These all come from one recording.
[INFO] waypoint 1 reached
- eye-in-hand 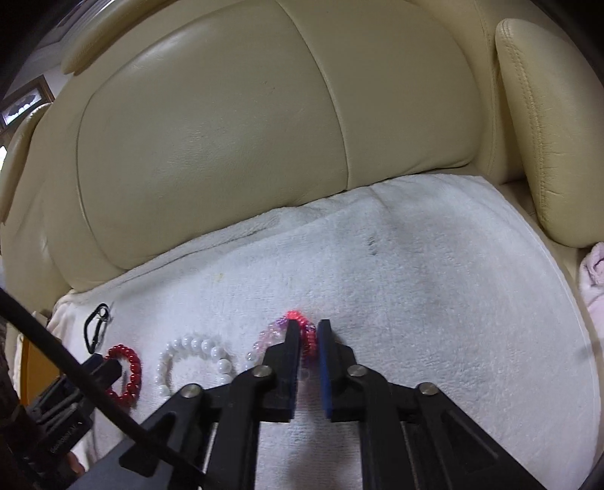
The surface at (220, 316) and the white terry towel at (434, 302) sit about 14 centimetres from each other.
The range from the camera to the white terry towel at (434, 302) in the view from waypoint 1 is 12 centimetres.
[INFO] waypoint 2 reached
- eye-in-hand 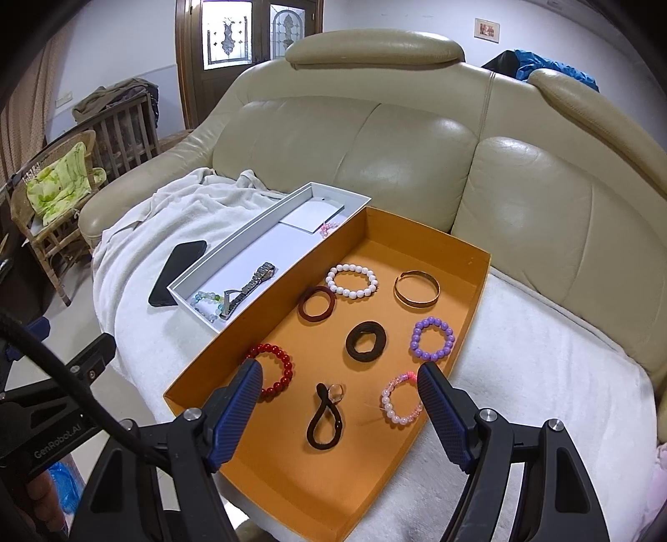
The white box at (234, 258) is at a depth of 38 centimetres.
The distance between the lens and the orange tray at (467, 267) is 33 centimetres.
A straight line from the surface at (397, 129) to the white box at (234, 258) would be 40 centimetres long.
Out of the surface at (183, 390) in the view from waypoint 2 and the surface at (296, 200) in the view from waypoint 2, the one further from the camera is the surface at (296, 200) in the view from waypoint 2.
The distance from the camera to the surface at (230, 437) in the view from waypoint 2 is 8 centimetres.
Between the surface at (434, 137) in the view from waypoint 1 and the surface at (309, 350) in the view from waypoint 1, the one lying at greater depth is the surface at (434, 137) in the view from waypoint 1.
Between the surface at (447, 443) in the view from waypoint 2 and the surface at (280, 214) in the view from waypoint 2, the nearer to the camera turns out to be the surface at (447, 443) in the view from waypoint 2.
